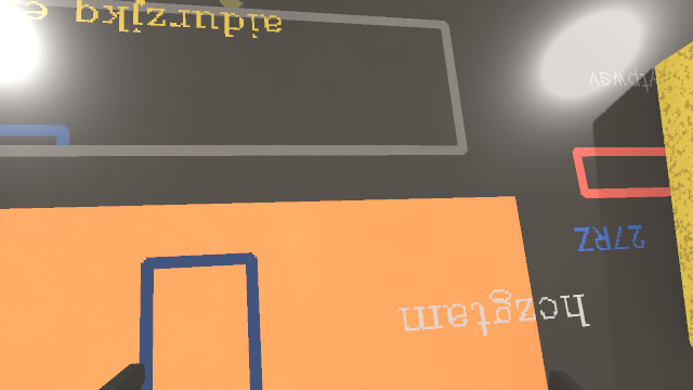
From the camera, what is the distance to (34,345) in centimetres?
13.9

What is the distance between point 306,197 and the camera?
167mm

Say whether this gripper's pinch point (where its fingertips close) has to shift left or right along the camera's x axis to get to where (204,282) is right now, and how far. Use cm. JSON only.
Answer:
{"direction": "left", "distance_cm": 4.1}

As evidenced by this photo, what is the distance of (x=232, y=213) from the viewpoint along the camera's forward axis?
160 millimetres

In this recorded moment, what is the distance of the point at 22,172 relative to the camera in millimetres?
150

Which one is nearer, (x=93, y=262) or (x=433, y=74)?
(x=93, y=262)

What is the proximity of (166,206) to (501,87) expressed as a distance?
125mm

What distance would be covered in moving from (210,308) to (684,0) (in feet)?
0.766

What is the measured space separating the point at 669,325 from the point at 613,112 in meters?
0.081

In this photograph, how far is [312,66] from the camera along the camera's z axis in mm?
180

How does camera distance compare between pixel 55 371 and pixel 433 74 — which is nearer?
pixel 55 371

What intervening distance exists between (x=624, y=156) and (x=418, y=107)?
0.271 feet

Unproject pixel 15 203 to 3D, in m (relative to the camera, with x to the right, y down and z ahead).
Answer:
(-0.093, 0.002, 0.147)

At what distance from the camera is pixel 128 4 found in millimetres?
171

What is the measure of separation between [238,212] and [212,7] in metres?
0.072

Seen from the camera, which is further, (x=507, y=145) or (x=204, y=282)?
(x=507, y=145)

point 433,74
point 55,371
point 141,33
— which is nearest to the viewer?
point 55,371

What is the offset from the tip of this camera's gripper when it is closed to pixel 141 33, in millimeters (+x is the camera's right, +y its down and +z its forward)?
(-66, -88, 65)

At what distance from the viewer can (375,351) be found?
15.9 centimetres

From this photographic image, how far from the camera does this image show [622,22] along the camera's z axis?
0.217m

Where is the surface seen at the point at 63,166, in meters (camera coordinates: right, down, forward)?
(-0.082, -0.008, 0.153)

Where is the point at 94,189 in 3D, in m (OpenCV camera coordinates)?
(-0.073, -0.002, 0.153)

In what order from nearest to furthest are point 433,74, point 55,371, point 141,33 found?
point 55,371
point 141,33
point 433,74

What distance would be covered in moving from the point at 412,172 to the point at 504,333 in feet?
0.196

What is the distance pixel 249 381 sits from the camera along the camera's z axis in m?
0.149

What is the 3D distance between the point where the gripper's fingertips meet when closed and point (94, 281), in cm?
8.3
